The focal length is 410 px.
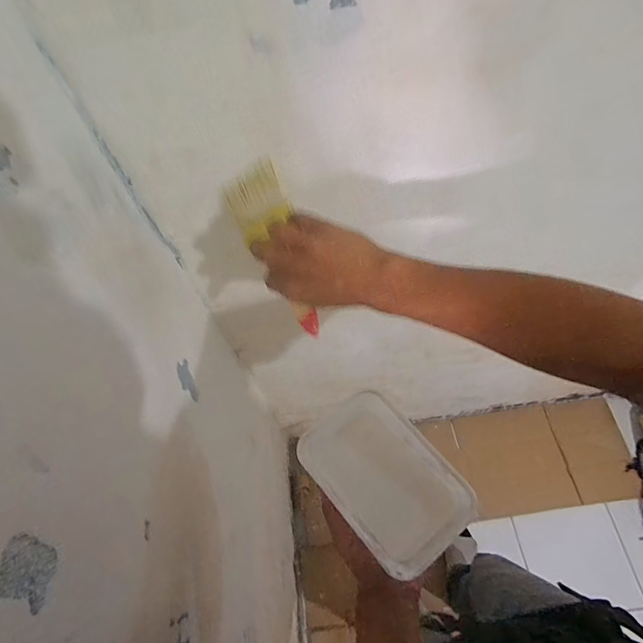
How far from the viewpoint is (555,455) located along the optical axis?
4.365ft

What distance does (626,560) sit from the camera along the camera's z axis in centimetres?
117.1

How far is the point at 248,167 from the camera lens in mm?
433

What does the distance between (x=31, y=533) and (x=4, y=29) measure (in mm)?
324

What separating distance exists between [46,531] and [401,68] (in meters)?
0.44

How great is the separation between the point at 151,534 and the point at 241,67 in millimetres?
423

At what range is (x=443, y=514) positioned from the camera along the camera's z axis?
428mm

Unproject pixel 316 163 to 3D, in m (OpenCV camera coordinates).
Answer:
(-0.006, -0.166, 0.437)

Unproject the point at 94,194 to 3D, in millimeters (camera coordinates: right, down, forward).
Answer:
(-201, -112, 366)

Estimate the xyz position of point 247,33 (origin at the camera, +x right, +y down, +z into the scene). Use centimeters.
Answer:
(-5.8, -22.6, 32.5)

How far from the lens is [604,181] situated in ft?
1.85

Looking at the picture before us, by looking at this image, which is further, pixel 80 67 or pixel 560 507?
pixel 560 507

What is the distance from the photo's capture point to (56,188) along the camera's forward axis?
12.36 inches

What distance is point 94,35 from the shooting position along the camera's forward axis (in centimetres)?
31.3

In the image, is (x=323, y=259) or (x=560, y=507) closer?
(x=323, y=259)

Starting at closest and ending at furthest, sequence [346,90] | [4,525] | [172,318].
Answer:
[4,525] → [346,90] → [172,318]

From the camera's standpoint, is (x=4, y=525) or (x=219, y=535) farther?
(x=219, y=535)

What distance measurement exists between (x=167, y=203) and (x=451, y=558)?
3.872ft

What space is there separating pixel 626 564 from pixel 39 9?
1.65m

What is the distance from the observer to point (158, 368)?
1.484ft

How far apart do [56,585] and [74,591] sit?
0.064 ft

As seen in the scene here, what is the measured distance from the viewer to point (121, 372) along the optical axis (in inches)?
14.54

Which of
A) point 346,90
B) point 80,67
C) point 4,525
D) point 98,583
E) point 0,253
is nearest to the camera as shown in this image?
point 4,525
